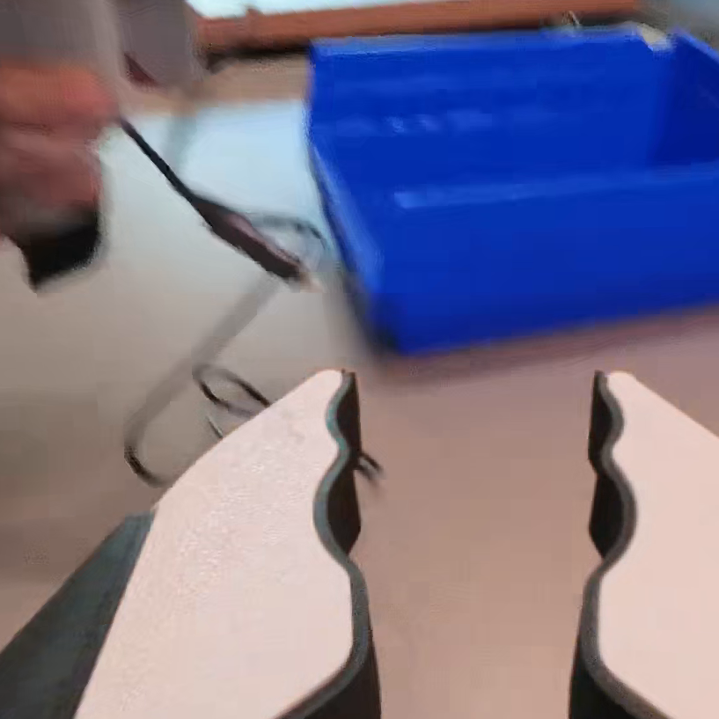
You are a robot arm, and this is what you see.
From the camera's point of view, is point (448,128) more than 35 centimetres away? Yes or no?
yes
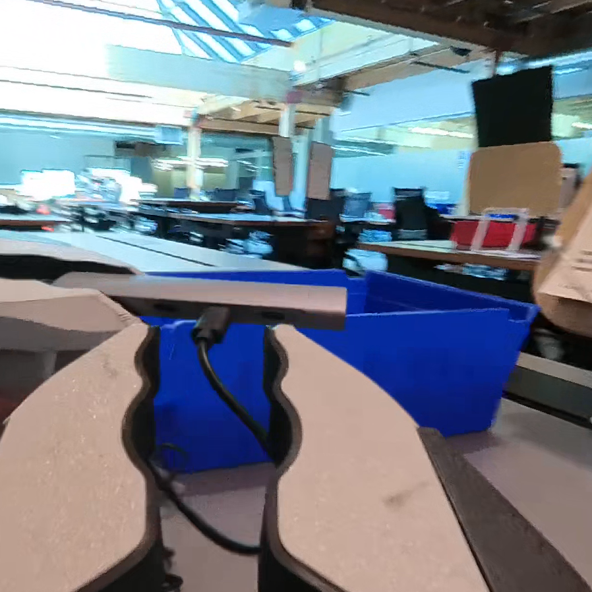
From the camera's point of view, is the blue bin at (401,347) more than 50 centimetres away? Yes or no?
no
